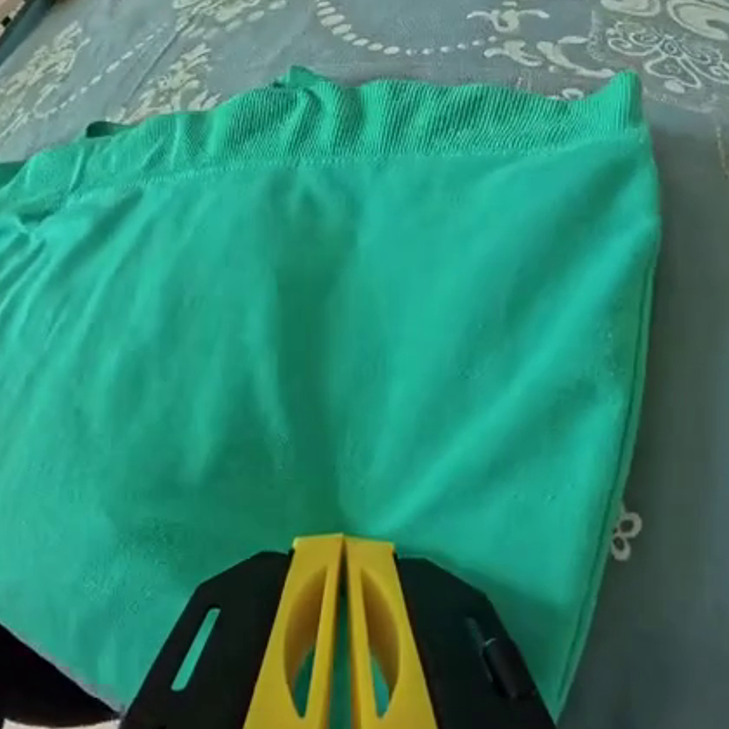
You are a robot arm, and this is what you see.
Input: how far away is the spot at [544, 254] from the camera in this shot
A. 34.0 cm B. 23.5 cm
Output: B
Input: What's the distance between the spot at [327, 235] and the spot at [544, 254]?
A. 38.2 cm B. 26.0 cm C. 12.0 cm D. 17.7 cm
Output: C
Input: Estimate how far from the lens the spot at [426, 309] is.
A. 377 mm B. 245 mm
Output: B
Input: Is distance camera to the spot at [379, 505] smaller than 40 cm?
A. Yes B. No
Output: A
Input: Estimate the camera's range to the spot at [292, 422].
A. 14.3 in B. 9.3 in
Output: B
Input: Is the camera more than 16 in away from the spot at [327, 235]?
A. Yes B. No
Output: B
